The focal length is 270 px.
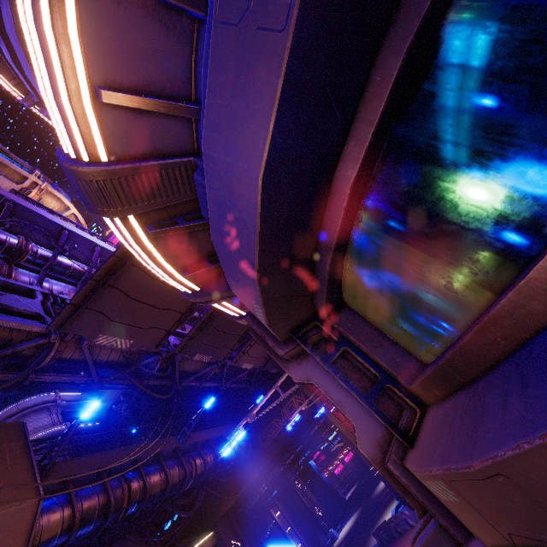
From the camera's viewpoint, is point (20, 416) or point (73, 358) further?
point (20, 416)

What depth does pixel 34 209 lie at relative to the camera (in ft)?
34.4

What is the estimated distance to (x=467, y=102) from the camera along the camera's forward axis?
4.71ft

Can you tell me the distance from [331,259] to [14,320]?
9900 mm

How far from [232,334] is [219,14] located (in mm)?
13439

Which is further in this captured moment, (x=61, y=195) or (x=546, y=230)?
(x=61, y=195)

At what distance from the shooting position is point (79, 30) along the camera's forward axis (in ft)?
6.40

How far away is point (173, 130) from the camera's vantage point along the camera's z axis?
8.41ft

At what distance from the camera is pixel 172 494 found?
50.0 feet

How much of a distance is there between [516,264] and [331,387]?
254 cm

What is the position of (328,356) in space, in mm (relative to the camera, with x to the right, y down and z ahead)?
(609, 921, 3021)

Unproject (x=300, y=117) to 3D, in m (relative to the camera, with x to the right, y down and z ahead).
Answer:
(0.15, -0.87, 1.52)

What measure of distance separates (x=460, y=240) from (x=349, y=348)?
171 centimetres

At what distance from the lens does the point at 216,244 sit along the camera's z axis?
2.52 m

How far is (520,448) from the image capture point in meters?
1.12

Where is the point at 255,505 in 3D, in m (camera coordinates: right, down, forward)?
(-1.68, 22.28, 26.27)

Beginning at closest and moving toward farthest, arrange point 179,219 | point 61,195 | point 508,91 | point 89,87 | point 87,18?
1. point 508,91
2. point 87,18
3. point 89,87
4. point 179,219
5. point 61,195

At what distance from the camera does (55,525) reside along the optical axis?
9586mm

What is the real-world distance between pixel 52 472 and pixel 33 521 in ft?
10.3

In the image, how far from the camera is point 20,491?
780 cm

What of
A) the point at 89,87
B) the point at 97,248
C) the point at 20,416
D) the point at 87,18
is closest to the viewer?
the point at 87,18

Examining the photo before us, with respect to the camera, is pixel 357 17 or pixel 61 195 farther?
pixel 61 195

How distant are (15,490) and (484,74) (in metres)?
12.7
